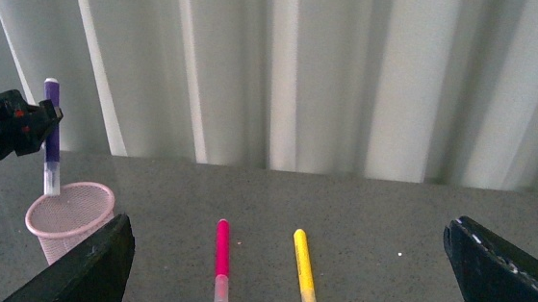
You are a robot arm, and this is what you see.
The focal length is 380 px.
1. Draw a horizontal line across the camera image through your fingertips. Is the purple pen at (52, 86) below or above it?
The purple pen at (52, 86) appears above the fingertips in the camera image.
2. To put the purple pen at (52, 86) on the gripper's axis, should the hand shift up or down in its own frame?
In the gripper's own frame, pointing straight at the purple pen at (52, 86) requires the gripper to move down.
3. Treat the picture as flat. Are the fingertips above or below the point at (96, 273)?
In the picture, the fingertips are above the point at (96, 273).
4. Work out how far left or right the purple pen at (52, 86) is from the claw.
220 mm left to line up with the purple pen at (52, 86).
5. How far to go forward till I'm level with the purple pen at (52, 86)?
About 301 mm, forward only.
